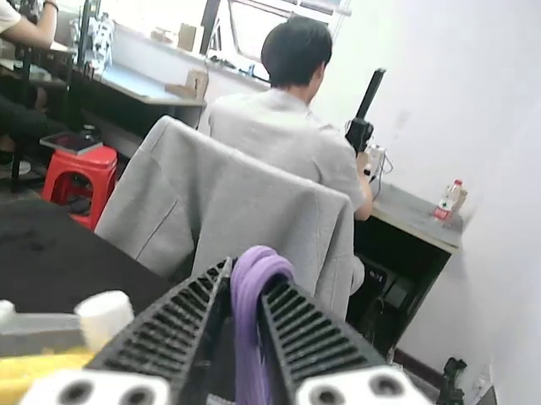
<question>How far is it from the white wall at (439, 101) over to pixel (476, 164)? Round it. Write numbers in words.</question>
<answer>Thirty-seven centimetres</answer>
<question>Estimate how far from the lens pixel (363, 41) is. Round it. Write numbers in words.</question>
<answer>Two hundred five centimetres</answer>
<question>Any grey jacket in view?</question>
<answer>Yes</answer>
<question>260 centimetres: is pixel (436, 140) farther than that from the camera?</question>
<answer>No</answer>
